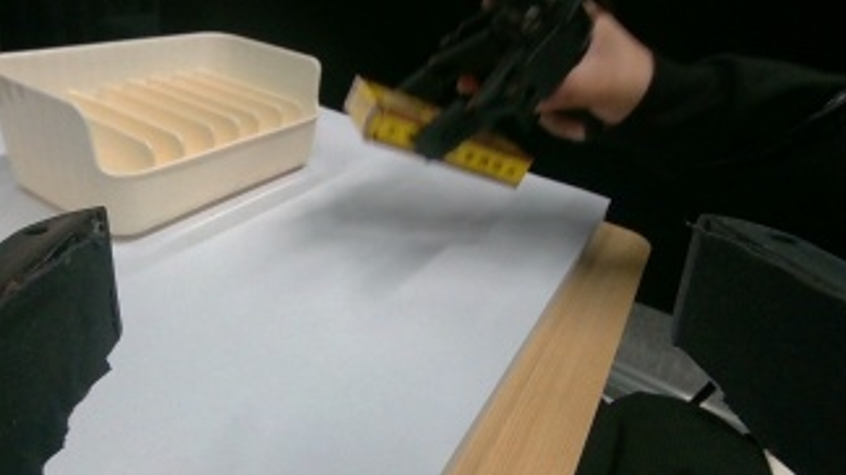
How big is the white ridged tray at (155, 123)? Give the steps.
Real span ≈ 22.7 cm
Edges: (10, 150), (313, 117)
Span in pixels = √((313 − 10)² + (150 − 117)²) = 305 px
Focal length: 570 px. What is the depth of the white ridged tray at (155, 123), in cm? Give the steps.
Depth = focal length × real span ÷ span in pixels = 570 × 22.7 ÷ 305 = 42.4 cm
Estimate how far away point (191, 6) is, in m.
1.61
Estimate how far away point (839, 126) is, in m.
0.35
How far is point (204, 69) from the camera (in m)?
0.54
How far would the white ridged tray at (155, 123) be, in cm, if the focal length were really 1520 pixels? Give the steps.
Depth = focal length × real span ÷ span in pixels = 1520 × 22.7 ÷ 305 = 113.1 cm
